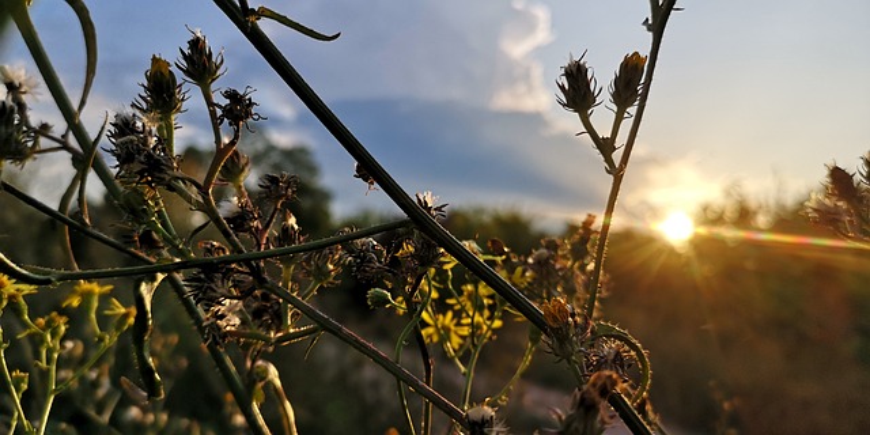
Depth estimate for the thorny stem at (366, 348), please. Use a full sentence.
The camera sees the thorny stem at (366, 348) at a depth of 28.6 cm.

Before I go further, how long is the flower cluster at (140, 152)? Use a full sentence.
In real life, the flower cluster at (140, 152) is about 2.2 cm long.

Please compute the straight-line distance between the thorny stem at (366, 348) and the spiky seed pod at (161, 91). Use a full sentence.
The actual distance between the thorny stem at (366, 348) and the spiky seed pod at (161, 91) is close to 10.2 cm.

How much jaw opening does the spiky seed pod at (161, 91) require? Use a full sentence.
The physical width of the spiky seed pod at (161, 91) comes out to 1.3 cm.

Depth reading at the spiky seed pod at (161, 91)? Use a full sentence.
The camera is separated from the spiky seed pod at (161, 91) by 33.7 cm.

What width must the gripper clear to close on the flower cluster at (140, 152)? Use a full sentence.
The flower cluster at (140, 152) is approximately 1.5 cm in width.

